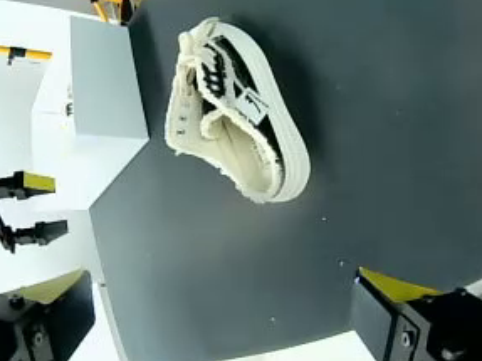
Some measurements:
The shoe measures 5.4 inches across.
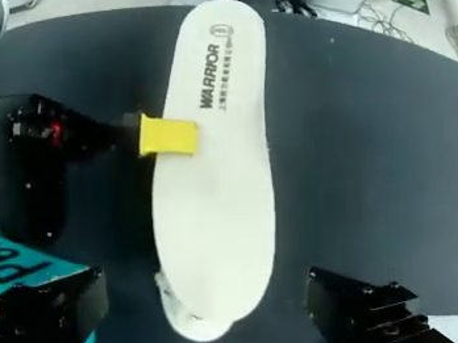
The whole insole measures 3.1 inches across.
